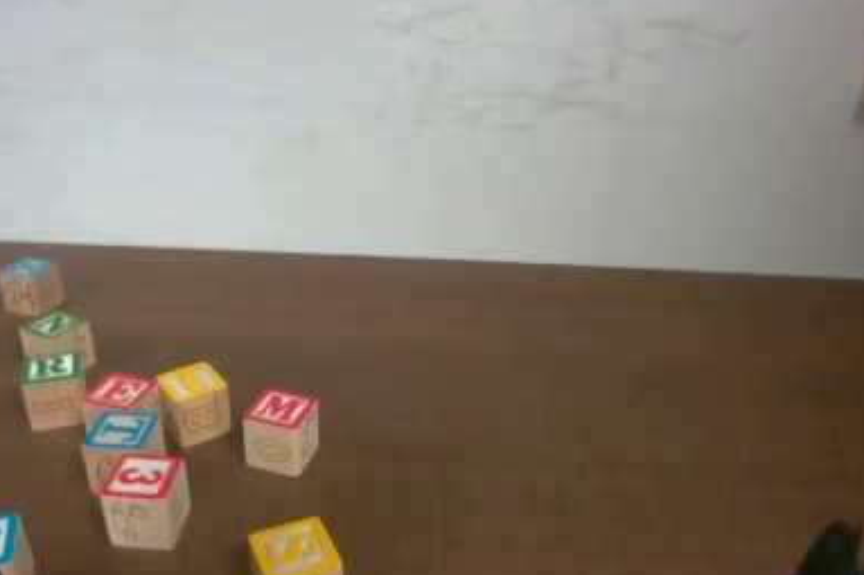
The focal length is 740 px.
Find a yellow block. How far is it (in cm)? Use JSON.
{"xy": [292, 546], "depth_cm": 29.5}
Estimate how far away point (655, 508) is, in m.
0.364
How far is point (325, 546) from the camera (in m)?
0.295
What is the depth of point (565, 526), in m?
0.351
